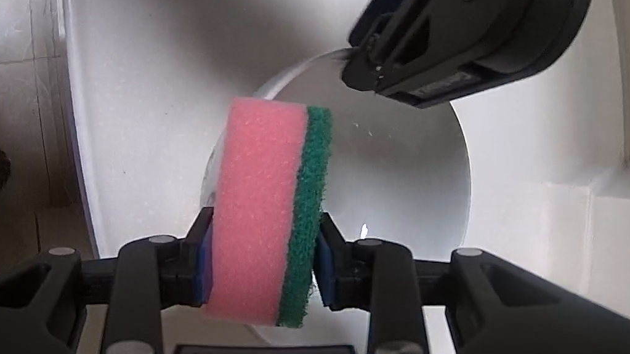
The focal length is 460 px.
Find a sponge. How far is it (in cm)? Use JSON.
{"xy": [278, 144], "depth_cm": 12.1}
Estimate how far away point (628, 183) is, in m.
0.371
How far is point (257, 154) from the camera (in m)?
0.121
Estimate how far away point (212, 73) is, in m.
0.252
